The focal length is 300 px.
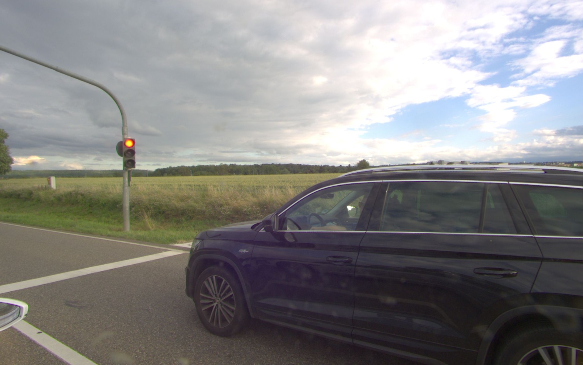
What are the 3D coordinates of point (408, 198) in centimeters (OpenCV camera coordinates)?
(93, 8, 237)

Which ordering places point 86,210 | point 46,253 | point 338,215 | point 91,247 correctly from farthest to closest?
1. point 86,210
2. point 91,247
3. point 46,253
4. point 338,215

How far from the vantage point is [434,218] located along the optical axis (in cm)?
218

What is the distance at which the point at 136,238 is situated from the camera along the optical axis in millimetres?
9351

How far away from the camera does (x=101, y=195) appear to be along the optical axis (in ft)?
65.7

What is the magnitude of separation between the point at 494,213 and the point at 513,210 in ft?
0.59

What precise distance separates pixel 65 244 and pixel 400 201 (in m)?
9.57

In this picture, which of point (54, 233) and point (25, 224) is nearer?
point (54, 233)

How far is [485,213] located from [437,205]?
422mm

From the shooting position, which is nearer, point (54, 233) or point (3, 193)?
point (54, 233)

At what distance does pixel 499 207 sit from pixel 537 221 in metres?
0.29

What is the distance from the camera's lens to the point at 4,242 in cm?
880

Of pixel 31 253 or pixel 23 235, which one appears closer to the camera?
pixel 31 253

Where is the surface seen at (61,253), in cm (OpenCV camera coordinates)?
(-556, 151, 718)

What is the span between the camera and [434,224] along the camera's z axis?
90.7 inches

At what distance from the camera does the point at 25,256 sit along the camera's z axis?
6.88 m

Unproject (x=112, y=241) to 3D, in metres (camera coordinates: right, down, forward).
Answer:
(-5.29, 1.51, 8.82)

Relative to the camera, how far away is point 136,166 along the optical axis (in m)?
11.6

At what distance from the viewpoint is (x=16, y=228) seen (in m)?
12.1

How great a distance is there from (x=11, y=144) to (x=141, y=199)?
35.6 m

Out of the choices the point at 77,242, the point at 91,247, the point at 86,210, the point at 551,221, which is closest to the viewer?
the point at 551,221

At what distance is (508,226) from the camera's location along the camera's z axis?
2001mm

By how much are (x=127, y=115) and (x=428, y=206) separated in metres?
12.2
